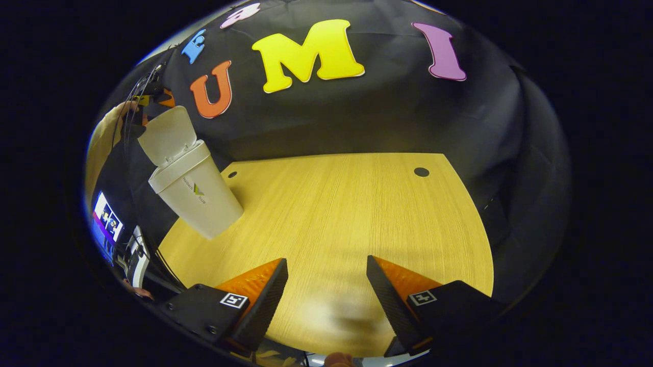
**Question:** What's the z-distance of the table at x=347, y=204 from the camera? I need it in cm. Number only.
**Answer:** 43.6

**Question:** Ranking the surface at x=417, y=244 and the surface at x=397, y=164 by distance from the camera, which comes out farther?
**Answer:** surface at x=397, y=164

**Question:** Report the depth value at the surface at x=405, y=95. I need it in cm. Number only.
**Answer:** 38.8

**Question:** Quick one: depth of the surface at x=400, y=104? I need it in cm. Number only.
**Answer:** 41.7

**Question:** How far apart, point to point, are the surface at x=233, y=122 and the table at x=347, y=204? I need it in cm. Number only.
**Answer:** 60.8

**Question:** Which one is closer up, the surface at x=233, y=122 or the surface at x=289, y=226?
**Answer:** surface at x=289, y=226

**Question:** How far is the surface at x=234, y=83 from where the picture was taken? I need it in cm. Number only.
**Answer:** 44.5

